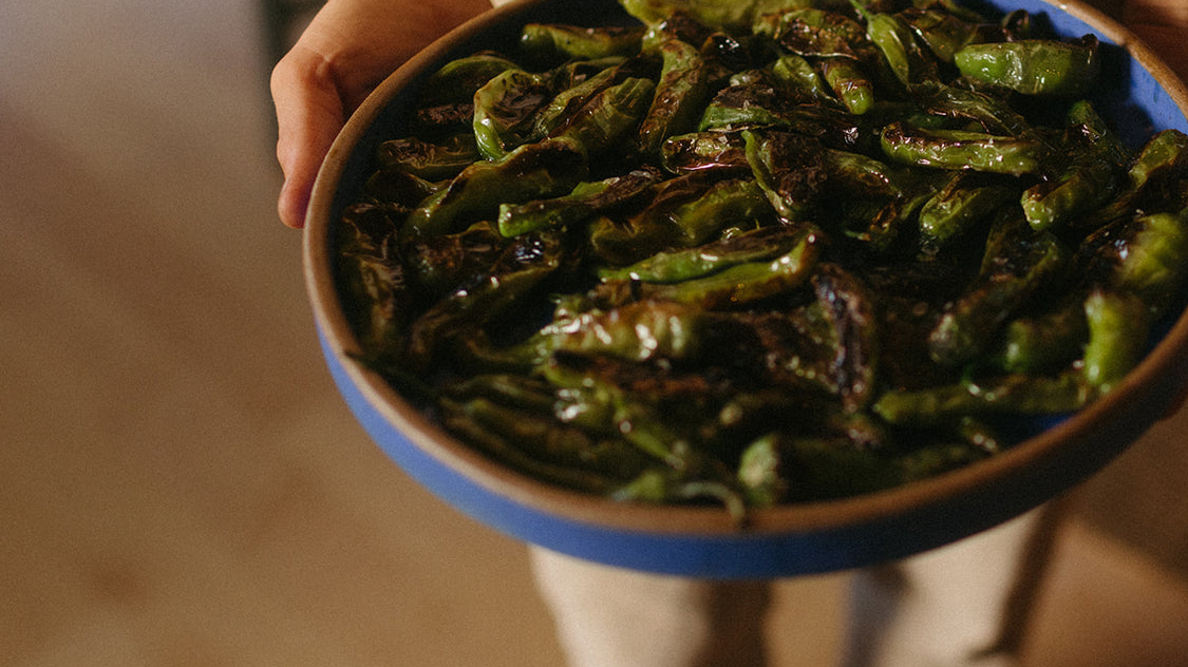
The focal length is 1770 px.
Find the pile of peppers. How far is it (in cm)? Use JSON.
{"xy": [765, 244], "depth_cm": 62.1}
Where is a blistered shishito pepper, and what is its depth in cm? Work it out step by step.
Location: (984, 400)
Opposite edges: (874, 408), (1089, 391)
Span in pixels = sqrt((1089 - 874)^2 + (408 - 391)^2) = 216 px
True span ≈ 6.9 cm
Distance from the camera = focal length * true span / span in pixels = 1770 * 6.9 / 216 = 56.5 cm
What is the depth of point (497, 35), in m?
0.71
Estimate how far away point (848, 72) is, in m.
0.69
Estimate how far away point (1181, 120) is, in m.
0.65
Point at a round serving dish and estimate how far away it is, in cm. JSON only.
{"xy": [823, 520], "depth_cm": 52.6}
